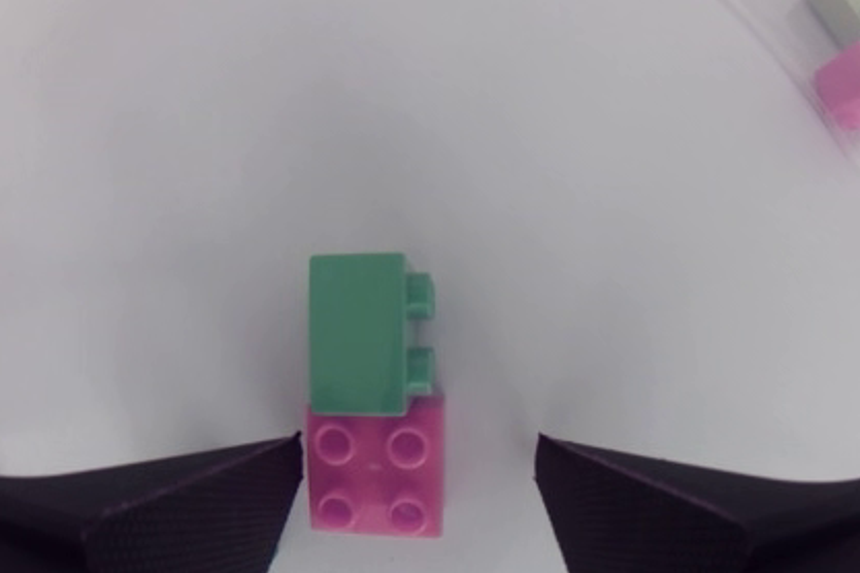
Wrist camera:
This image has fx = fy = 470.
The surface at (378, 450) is 21 mm above the table.
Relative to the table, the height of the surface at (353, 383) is 30 mm.
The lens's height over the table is 120 mm.
